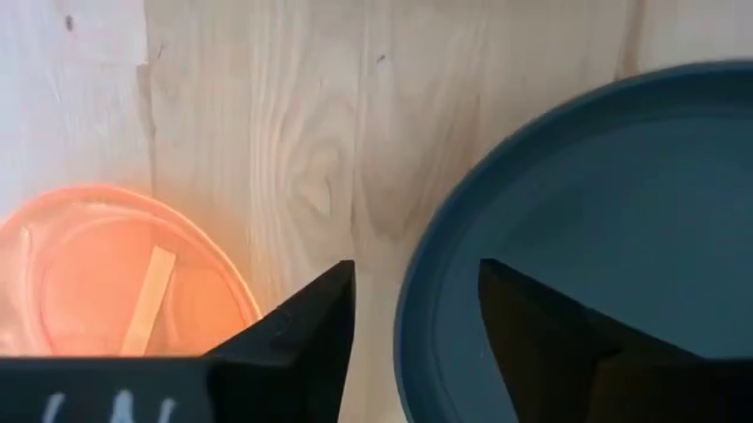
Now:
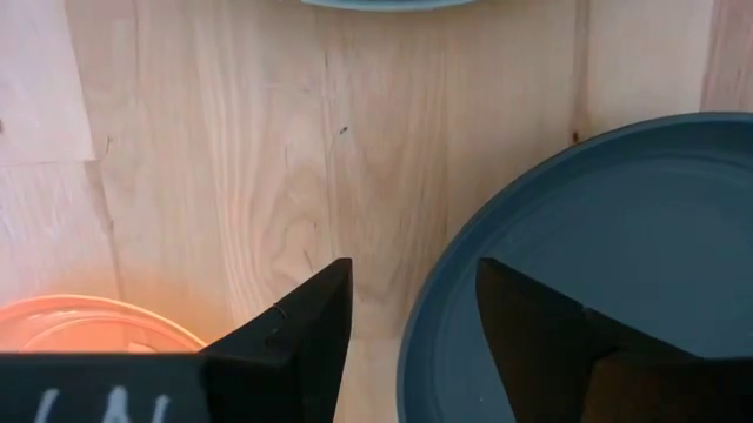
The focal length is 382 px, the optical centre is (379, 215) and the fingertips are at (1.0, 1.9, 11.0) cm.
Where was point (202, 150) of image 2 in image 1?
[244, 66]
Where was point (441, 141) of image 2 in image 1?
[477, 81]
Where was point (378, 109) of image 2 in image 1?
[418, 41]
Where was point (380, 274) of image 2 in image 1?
[397, 210]
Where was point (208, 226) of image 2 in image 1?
[240, 141]
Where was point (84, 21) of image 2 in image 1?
out of view
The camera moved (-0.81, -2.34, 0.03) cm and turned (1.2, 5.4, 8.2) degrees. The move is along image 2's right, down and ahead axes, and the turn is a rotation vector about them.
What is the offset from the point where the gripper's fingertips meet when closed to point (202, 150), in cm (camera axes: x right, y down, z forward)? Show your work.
Same point in image 1: (244, 66)
Lens distortion: small
With the camera's turn undone = (244, 66) rotated by (-1.2, -5.4, -8.2) degrees = (183, 93)
Shift in y = 93 - 150 = -57 px
Pixels from centre = 93 - 215 = -122 px
Depth = (focal length * move down - pixels from centre * move ahead) / shift = (382 * (-2.34) - (-122) * 0.03) / (-57) = (-893.88 - (-3.66)) / (-57) = -890.22 / (-57) = 15.6 cm
Right of the camera = (x - centre x) * depth / focal length = (202 - 379) * 15.6 / 382 = -7.2 cm
Down from the camera = (y - centre y) * depth / focal length = (150 - 215) * 15.6 / 382 = -2.7 cm
From the fingertips = (right, down, depth) - fingertips = (-7.2, -2.7, 15.6) - (1.0, 1.9, 11.0) = (-8.2, -4.6, 4.6) cm
If I closed now, would that point be between the fingertips? no
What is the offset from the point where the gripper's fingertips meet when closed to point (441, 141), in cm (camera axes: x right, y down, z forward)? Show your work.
Same point in image 1: (477, 81)
Lens distortion: small
With the camera's turn undone = (477, 81) rotated by (-1.2, -5.4, -8.2) degrees = (420, 82)
Shift in y = 82 - 141 = -59 px
Pixels from centre = 82 - 215 = -133 px
Depth = (focal length * move down - pixels from centre * move ahead) / shift = (382 * (-2.34) - (-133) * 0.03) / (-59) = (-893.88 - (-3.99)) / (-59) = -889.89 / (-59) = 15.1 cm
Right of the camera = (x - centre x) * depth / focal length = (441 - 379) * 15.1 / 382 = 2.5 cm
Down from the camera = (y - centre y) * depth / focal length = (141 - 215) * 15.1 / 382 = -2.9 cm
From the fingertips = (right, down, depth) - fingertips = (2.5, -2.9, 15.1) - (1.0, 1.9, 11.0) = (1.5, -4.8, 4.1) cm
If I closed now, would that point be between the fingertips? no
